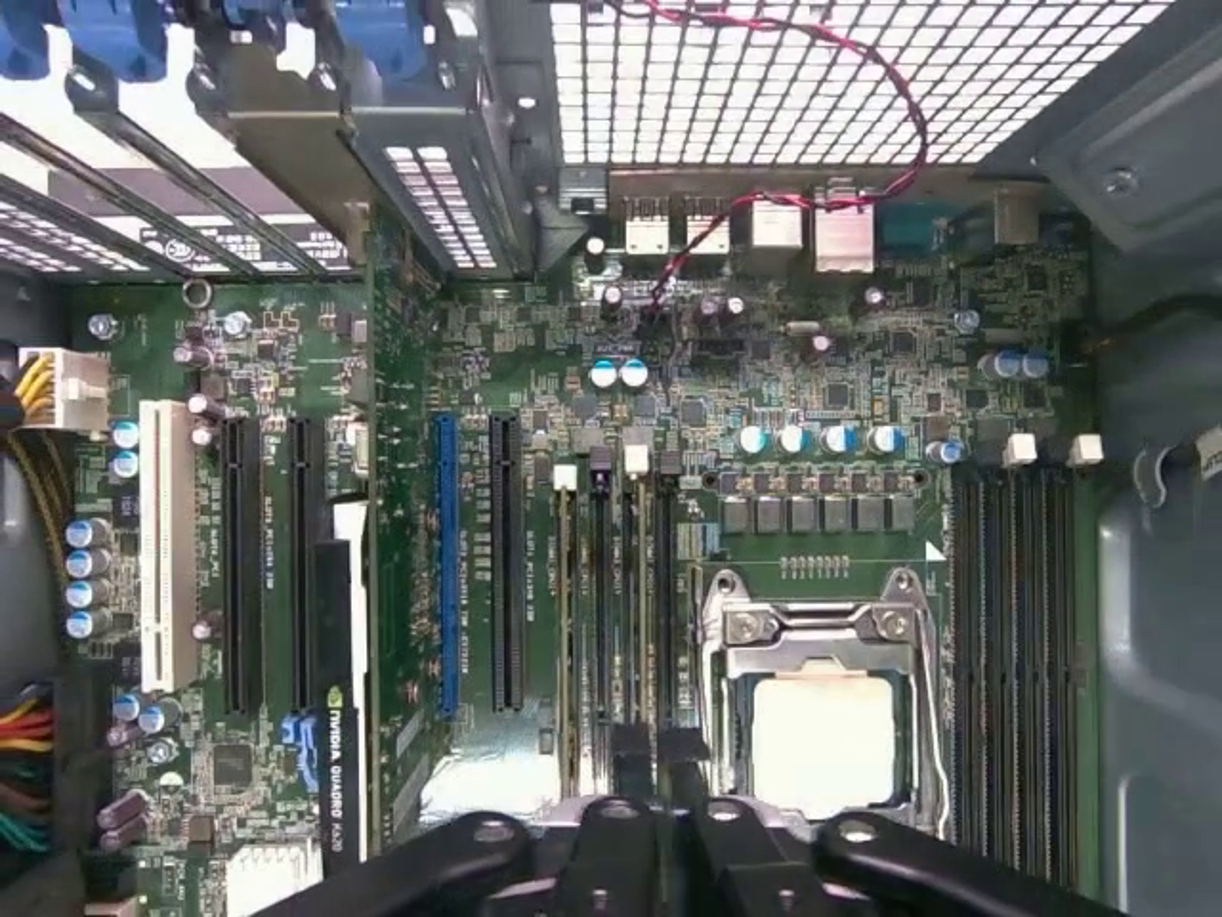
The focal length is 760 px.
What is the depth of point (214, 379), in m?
0.23
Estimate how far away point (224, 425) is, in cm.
22.5
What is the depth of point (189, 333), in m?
0.23
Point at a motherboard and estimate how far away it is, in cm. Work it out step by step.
Pixel: (461, 533)
Edge pixels: (106, 570), (1086, 554)
Size in the image = sqrt((1086 - 106)**2 + (570 - 554)**2) = 980 px
Actual size ~ 30.6 cm
Depth = focal length * actual size / size in the image = 760 * 30.6 / 980 = 23.7 cm
